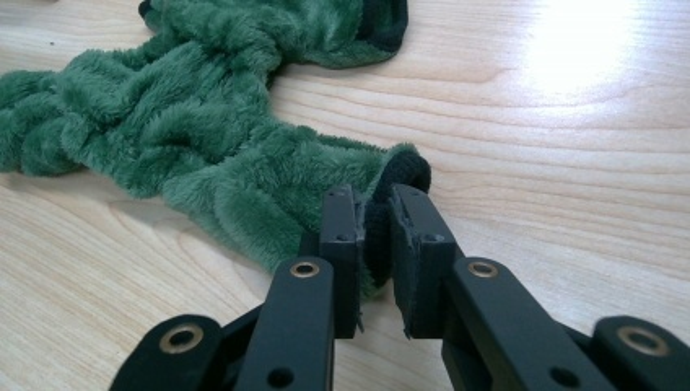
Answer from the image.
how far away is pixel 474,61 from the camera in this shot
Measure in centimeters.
17.4 cm

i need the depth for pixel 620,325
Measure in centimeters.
5.7 cm

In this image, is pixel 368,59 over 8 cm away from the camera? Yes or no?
Yes

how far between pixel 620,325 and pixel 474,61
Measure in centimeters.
14.8 cm

